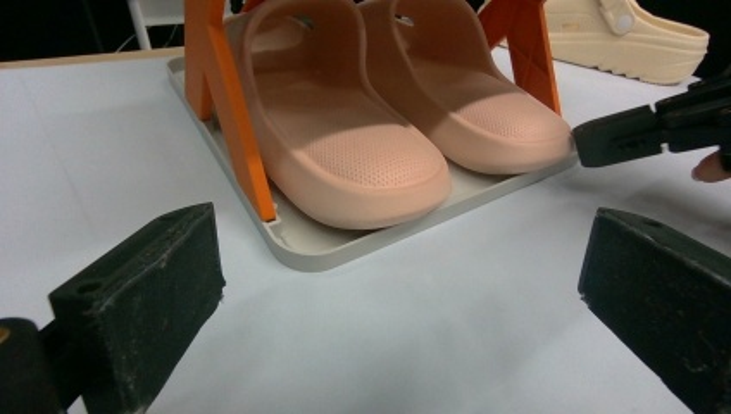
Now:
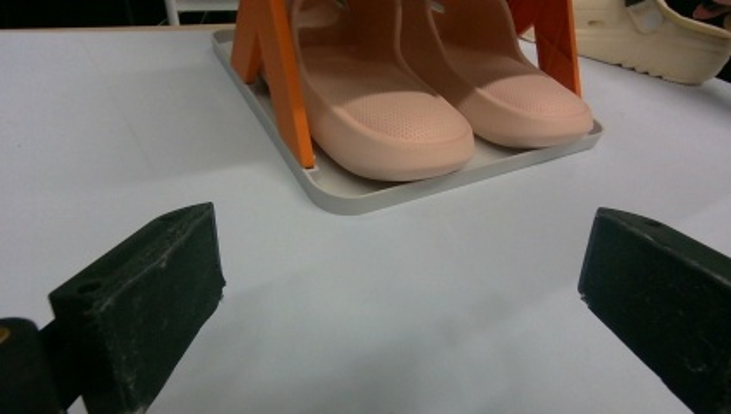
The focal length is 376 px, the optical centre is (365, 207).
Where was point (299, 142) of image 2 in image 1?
[256, 193]
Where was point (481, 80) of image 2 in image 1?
[455, 102]
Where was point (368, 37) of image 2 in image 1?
[332, 60]
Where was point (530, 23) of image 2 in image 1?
[502, 35]
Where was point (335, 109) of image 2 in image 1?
[295, 153]
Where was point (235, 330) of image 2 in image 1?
out of view
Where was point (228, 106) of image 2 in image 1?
[184, 146]
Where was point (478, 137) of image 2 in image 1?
[456, 165]
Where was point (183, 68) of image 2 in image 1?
[135, 103]
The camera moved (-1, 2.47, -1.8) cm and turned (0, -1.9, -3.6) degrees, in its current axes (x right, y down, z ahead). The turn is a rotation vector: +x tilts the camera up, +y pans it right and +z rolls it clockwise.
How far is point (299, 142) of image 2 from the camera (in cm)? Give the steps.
Same point in image 1: (256, 193)
Lens distortion: small
Corrected for the turn = (256, 193) rotated by (0, 1.9, 3.6) degrees = (270, 187)
Parallax in y = 187 - 142 = 45 px
Pixels from centre = 187 - 207 = -20 px
Depth = (focal length * move down - pixels from centre * move ahead) / parallax = (376 * 2.47 - (-20) * (-1.8)) / 45 = (928.72 - 36) / 45 = 892.72 / 45 = 19.8 cm
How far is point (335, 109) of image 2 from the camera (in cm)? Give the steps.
Same point in image 1: (295, 153)
Lens distortion: small
Corrected for the turn = (295, 153) rotated by (0, 1.9, 3.6) degrees = (311, 149)
Parallax in y = 149 - 109 = 40 px
Pixels from centre = 149 - 207 = -58 px
Depth = (focal length * move down - pixels from centre * move ahead) / parallax = (376 * 2.47 - (-58) * (-1.8)) / 40 = (928.72 - 104.4) / 40 = 824.32 / 40 = 20.6 cm
